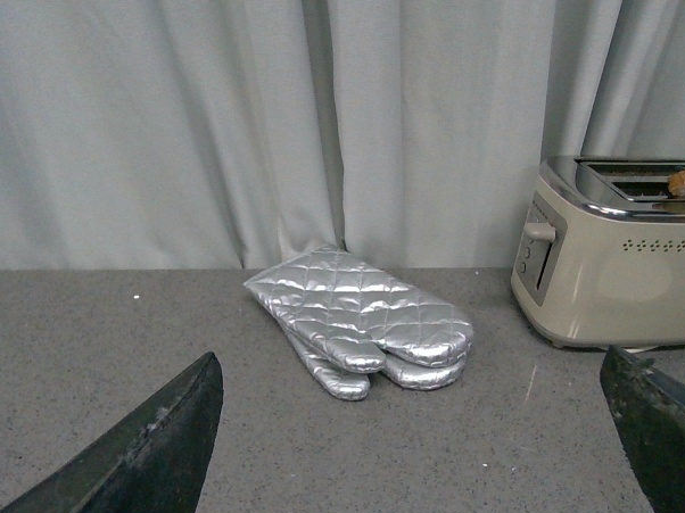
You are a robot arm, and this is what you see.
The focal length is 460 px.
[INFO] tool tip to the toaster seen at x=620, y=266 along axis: 0.32 meters
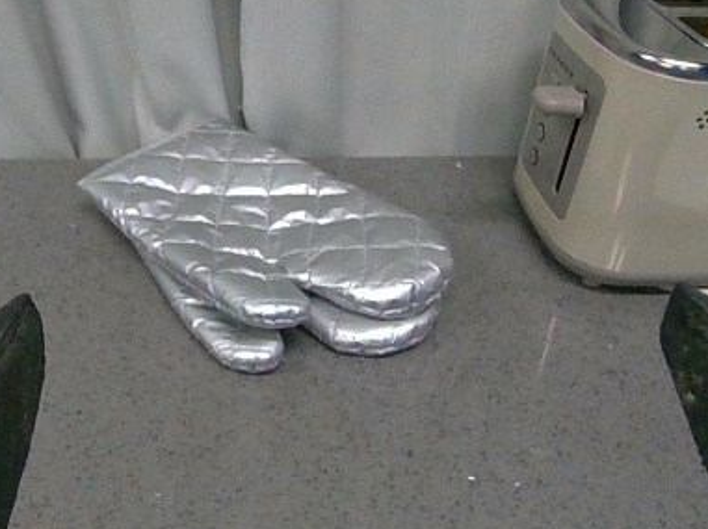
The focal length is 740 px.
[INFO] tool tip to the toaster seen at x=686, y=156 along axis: 0.33 meters
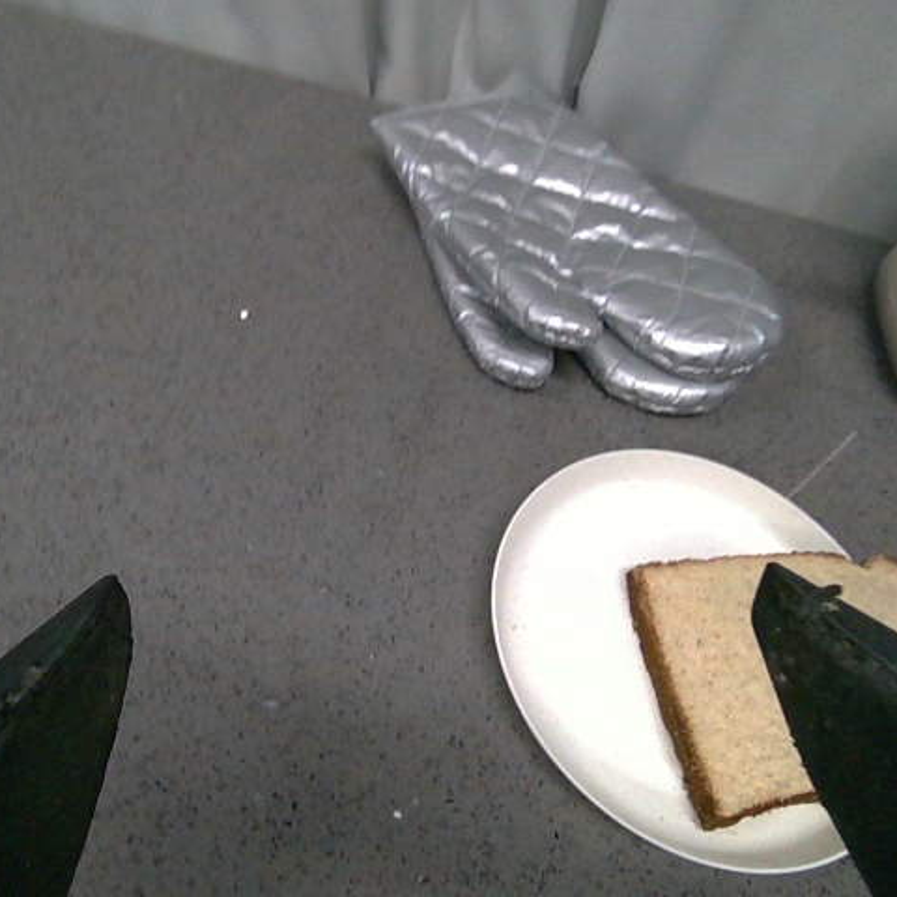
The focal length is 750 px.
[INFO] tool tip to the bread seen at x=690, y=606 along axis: 0.18 meters
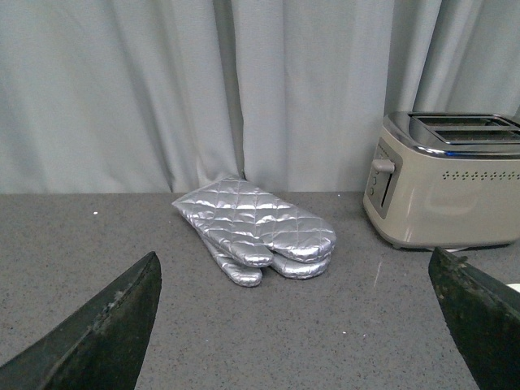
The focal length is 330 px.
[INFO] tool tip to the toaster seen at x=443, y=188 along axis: 0.32 meters
